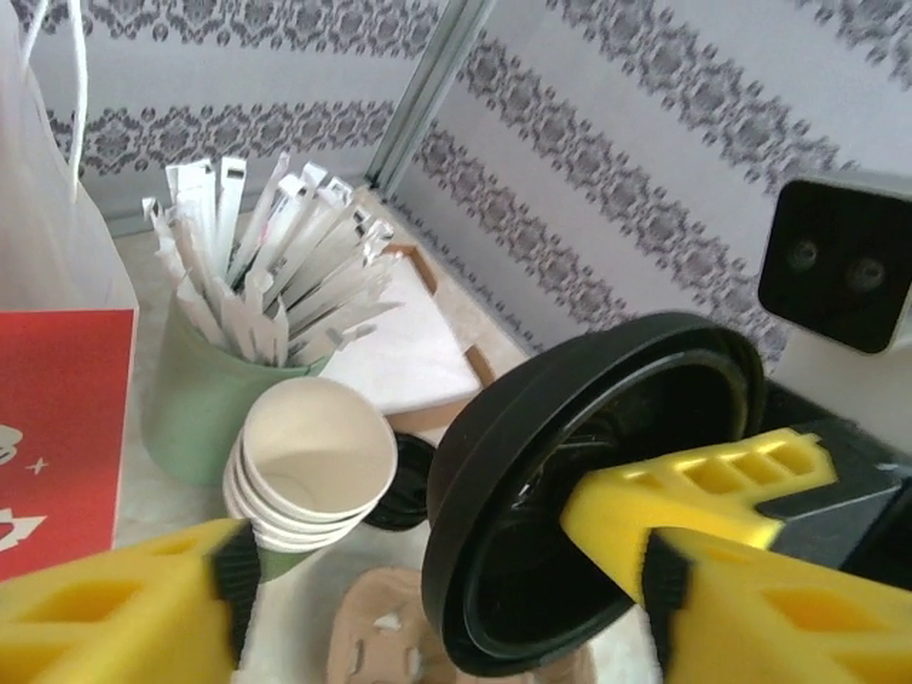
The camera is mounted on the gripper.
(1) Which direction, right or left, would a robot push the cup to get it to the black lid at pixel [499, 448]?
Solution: right
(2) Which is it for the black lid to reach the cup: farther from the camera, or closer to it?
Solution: farther
